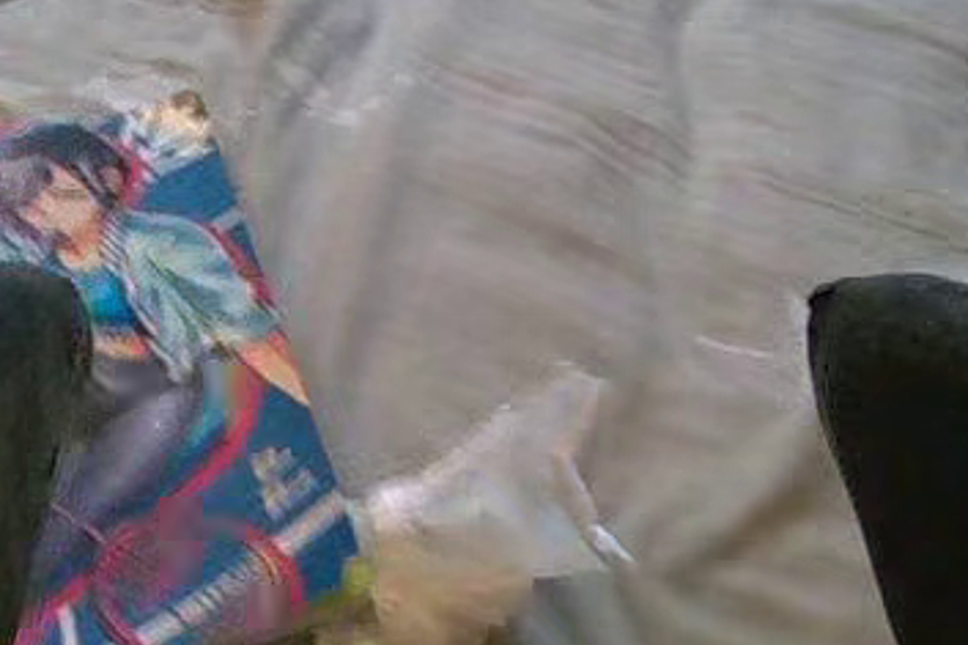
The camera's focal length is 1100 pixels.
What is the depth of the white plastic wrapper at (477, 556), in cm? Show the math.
Physical size: about 4.6 cm
Opposite edges: (427, 467), (512, 618)
Apparent size = sqrt((512 - 427)^2 + (618 - 467)^2) = 173 px
Depth = focal length * physical size / apparent size = 1100 * 4.6 / 173 = 29.2 cm
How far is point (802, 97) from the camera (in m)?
0.491
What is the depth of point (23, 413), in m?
0.086
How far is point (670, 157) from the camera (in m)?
0.450
